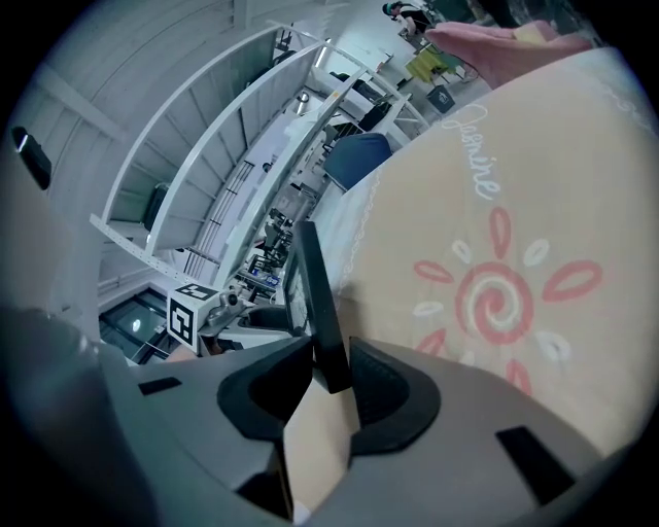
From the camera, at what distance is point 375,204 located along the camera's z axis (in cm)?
22.6

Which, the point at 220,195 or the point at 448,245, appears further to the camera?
the point at 220,195

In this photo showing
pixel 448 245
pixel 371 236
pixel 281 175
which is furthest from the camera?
pixel 281 175

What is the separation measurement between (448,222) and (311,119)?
3.323ft

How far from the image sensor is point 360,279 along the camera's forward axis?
0.18 m

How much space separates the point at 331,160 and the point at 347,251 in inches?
30.99

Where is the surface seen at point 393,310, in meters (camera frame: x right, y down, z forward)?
(0.054, 0.041, 0.125)

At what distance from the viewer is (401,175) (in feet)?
0.64

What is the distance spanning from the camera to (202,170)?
0.69 meters

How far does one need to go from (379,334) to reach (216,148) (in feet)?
3.98

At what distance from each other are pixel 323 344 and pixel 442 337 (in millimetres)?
80

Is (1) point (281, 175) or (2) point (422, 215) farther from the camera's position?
(1) point (281, 175)

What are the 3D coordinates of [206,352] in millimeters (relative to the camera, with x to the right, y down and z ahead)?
(-161, 116, 151)

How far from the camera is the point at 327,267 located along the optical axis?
0.28m

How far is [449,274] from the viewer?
0.10 metres

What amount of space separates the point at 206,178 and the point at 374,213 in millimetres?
1157

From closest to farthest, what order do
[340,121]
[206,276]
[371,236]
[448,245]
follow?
[448,245]
[371,236]
[340,121]
[206,276]

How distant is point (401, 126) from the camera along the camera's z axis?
1.63 meters

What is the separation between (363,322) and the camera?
0.484 ft

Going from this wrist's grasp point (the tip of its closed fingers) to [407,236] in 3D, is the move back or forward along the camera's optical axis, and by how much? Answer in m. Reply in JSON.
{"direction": "forward", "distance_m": 0.041}

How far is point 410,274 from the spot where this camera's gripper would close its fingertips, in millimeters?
89

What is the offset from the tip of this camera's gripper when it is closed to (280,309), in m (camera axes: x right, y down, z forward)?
(-0.080, 0.027, 0.144)

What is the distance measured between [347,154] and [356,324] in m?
0.92

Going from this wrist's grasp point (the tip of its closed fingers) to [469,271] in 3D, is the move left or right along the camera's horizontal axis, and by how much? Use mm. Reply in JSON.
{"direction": "right", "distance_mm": 100}

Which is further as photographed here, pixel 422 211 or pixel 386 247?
pixel 386 247

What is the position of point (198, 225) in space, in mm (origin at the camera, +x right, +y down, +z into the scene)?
(-1069, -294, 1002)

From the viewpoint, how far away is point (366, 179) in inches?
11.87
